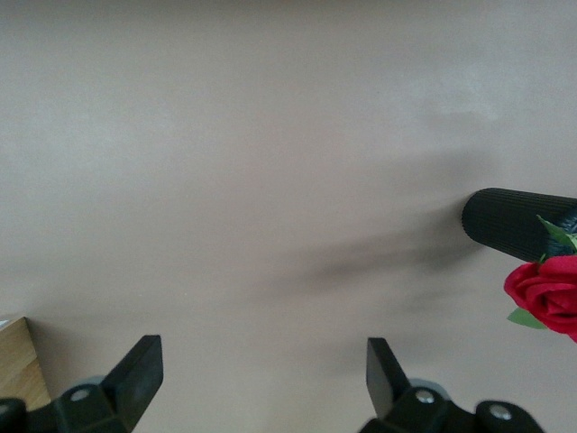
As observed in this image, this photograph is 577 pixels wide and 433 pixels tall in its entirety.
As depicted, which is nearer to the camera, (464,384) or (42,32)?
(42,32)

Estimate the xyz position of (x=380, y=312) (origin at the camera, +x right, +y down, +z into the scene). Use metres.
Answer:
(0.158, 0.166, 0.612)

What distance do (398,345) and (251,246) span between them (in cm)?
31.9

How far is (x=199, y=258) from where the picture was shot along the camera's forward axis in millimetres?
578

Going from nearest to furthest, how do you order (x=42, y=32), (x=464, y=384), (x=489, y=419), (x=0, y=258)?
(x=489, y=419)
(x=42, y=32)
(x=0, y=258)
(x=464, y=384)

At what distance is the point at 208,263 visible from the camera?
0.580 metres

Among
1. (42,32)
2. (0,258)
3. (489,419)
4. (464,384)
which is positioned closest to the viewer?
(489,419)

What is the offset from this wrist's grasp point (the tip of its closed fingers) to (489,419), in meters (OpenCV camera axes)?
(0.065, -0.005, -0.070)

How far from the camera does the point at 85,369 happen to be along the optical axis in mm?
599

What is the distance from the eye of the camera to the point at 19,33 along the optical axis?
0.507 meters

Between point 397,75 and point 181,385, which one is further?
point 181,385

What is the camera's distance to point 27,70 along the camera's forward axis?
0.516 meters

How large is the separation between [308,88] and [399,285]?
363mm

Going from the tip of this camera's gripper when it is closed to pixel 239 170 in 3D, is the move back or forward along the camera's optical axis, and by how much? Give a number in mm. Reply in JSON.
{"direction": "forward", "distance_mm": 394}

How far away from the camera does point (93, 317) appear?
1.916 ft

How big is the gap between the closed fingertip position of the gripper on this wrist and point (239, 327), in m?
0.463

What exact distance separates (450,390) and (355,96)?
55.7cm

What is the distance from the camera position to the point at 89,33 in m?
0.512

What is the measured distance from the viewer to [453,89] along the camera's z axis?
0.555m

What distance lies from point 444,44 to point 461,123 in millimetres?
125

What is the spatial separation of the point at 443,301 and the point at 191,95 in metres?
0.547

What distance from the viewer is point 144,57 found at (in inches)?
20.52

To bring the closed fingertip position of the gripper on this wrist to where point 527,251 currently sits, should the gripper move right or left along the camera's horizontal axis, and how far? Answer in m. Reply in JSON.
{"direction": "right", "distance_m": 0.313}

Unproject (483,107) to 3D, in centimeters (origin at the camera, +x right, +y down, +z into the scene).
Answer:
(31.4, -17.9, 56.3)

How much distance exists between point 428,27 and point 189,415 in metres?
0.769

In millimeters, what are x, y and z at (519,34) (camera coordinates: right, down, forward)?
(363, -290, 547)
